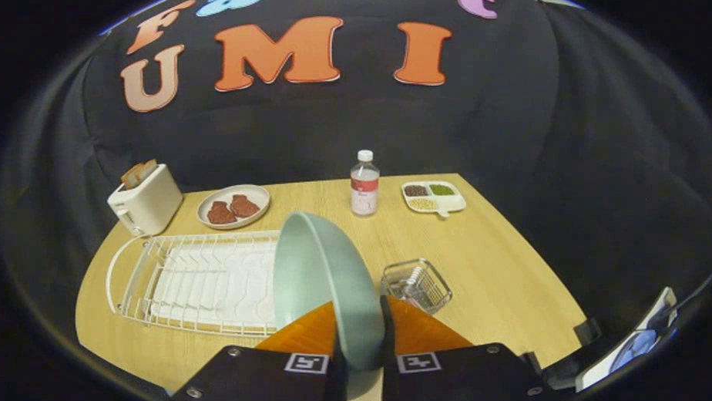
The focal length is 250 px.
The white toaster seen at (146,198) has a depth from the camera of 44.8 cm.
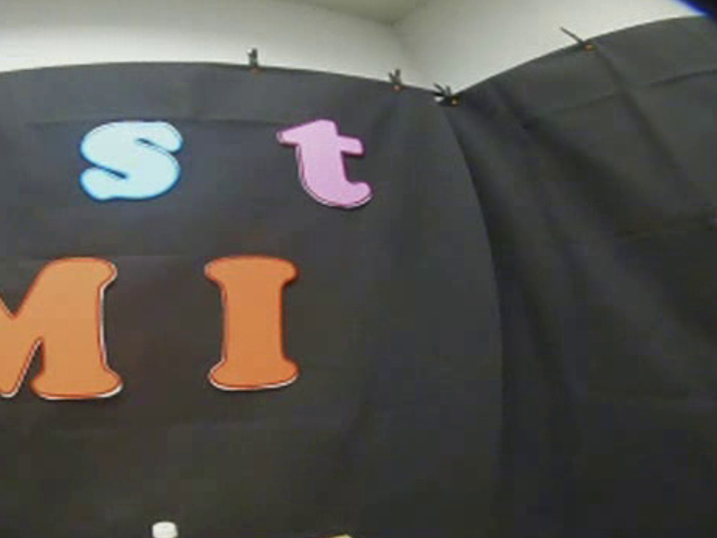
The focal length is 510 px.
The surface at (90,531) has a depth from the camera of 62.9 cm.
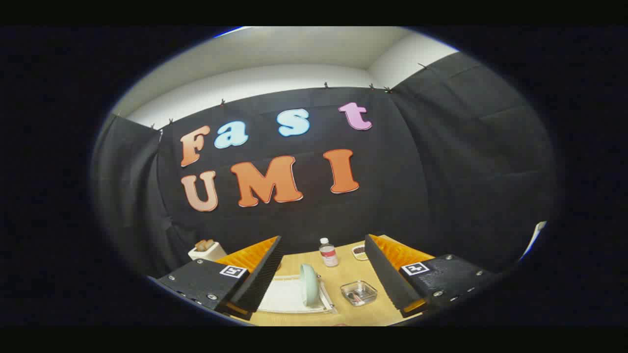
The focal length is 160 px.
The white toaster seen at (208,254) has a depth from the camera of 52.6 cm.
